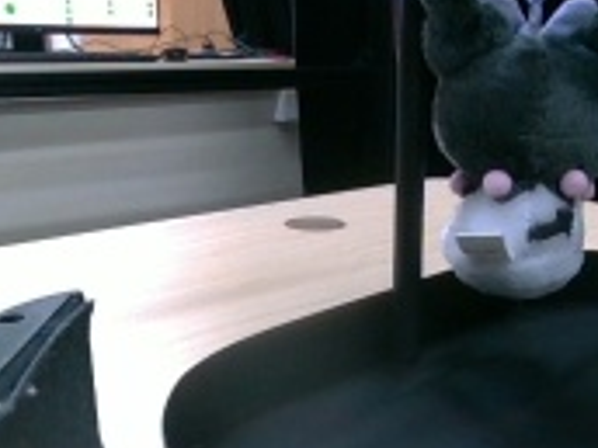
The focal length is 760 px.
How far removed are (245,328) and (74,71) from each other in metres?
1.062

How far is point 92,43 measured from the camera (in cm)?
183.2

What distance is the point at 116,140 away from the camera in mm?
1551

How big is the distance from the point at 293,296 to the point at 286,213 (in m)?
0.211

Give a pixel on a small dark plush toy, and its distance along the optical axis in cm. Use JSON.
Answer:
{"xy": [519, 130], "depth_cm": 29.7}

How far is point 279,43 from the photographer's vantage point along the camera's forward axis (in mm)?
1764

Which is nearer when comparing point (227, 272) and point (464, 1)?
point (464, 1)

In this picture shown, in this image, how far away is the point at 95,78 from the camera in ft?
4.427

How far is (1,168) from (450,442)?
52.64 inches

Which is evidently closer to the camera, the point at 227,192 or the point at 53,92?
the point at 53,92

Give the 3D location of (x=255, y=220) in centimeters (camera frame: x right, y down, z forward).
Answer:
(-3.4, -0.2, 59.9)

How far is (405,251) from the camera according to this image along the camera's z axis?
31.0 cm

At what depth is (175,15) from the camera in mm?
1865

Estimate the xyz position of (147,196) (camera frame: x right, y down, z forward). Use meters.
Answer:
(-0.320, -0.056, 1.617)

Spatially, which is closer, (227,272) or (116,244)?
(227,272)

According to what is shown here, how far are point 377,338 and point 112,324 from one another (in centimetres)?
14.3

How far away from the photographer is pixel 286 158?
1.810 metres

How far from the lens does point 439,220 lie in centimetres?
60.1
